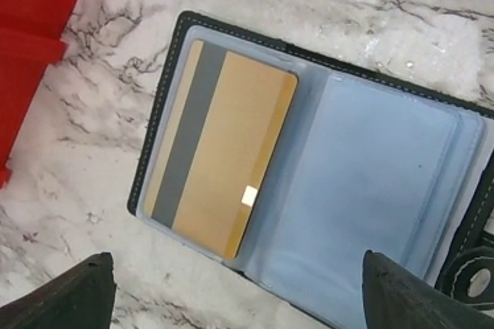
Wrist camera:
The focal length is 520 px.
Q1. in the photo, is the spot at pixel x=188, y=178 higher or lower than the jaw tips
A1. higher

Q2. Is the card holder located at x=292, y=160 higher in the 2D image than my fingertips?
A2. yes

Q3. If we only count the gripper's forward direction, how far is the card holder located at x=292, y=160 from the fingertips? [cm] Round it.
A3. 7 centimetres

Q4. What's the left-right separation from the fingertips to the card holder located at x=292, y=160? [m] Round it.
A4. 0.02 metres to the right

